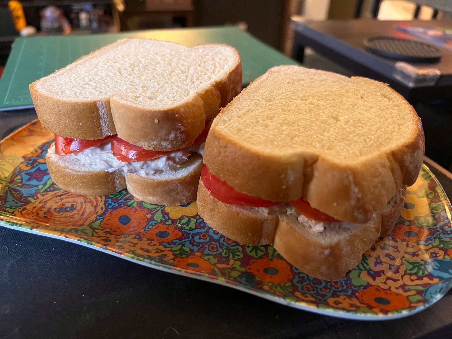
Work out which of the sandwich at (311, 166) and the tomato slice at (143, 153) is closer to the camera.
Answer:
the sandwich
From the camera's point of view, how much farther is the spot at (23, 99) than the spot at (276, 208)?
Answer:
about 13.0 centimetres
Estimate depth: the bottom bread slice at (297, 234).
Answer:
about 22.7 centimetres
How far is the spot at (113, 281) from where the picture was taken?
Answer:
about 22.2 centimetres
